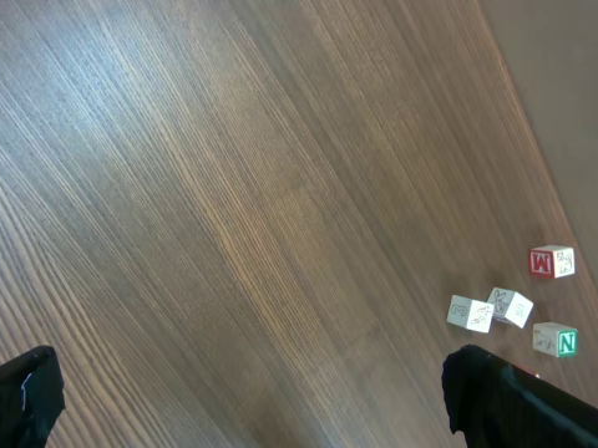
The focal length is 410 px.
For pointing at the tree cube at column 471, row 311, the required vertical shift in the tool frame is down.
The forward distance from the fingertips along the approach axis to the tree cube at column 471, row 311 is 259 mm.
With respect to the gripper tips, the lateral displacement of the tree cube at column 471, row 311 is 214 mm to the right.
